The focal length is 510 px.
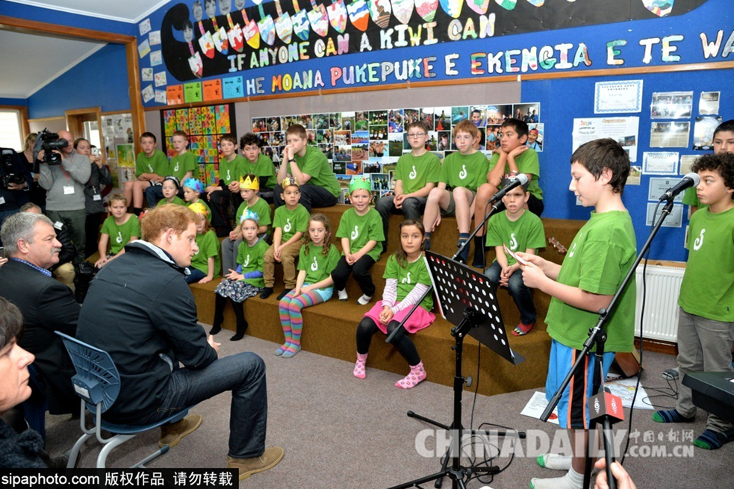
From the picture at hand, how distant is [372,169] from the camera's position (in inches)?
202

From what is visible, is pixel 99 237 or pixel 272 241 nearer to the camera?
pixel 272 241

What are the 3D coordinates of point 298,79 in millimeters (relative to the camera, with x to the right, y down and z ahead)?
(-746, -1794, 5492)

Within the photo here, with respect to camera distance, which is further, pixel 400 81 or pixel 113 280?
pixel 400 81

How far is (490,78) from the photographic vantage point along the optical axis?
4.25 meters

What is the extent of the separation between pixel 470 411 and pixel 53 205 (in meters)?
4.98

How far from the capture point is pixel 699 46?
3440 millimetres

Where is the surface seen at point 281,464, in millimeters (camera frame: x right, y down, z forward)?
(-432, 1109, 2548)

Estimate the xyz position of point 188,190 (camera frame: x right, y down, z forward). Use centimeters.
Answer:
(-185, -56, 523)

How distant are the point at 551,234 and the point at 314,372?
6.62 ft

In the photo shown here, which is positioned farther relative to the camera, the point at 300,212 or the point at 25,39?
the point at 25,39

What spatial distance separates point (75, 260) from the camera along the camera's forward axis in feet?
18.4

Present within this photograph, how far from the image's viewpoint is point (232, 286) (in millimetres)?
4377

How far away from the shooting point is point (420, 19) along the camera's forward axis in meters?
4.53

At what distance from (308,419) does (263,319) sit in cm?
144

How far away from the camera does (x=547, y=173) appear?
416 centimetres

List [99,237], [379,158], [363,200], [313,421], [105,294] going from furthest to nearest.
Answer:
1. [99,237]
2. [379,158]
3. [363,200]
4. [313,421]
5. [105,294]

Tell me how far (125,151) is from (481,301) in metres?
6.91

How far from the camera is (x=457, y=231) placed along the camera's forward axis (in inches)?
166

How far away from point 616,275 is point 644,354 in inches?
89.6

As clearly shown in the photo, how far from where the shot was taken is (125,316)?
2.11m

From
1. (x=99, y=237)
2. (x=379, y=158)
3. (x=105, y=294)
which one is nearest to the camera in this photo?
(x=105, y=294)

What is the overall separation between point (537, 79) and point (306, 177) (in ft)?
7.36
